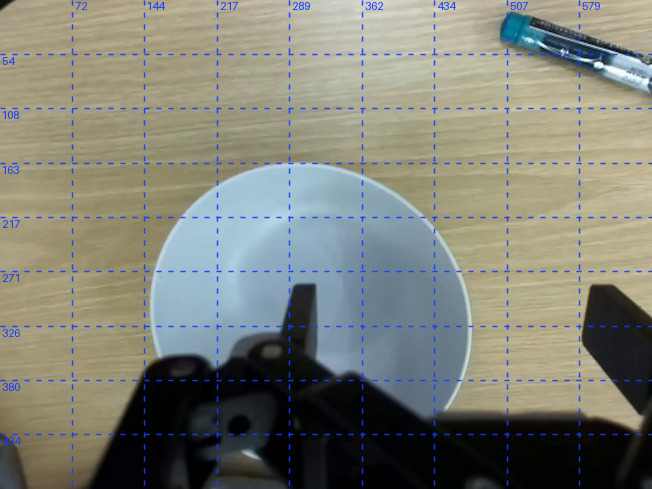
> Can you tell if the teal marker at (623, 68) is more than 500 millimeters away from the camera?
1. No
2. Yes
1. No
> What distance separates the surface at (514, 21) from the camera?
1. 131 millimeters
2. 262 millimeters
2. 262 millimeters
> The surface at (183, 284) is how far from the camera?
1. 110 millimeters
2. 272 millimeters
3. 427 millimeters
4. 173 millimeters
2. 272 millimeters
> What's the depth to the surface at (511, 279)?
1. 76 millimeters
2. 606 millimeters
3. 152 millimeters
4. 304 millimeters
4. 304 millimeters
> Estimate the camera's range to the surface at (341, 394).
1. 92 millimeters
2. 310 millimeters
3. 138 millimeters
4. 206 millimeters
1. 92 millimeters
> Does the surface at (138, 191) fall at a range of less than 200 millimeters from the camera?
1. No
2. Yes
1. No
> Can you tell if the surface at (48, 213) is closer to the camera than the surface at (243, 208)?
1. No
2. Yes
1. No
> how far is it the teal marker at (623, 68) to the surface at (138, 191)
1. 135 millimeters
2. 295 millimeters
2. 295 millimeters
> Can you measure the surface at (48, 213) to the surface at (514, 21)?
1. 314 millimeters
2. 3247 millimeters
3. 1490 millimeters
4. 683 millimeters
1. 314 millimeters
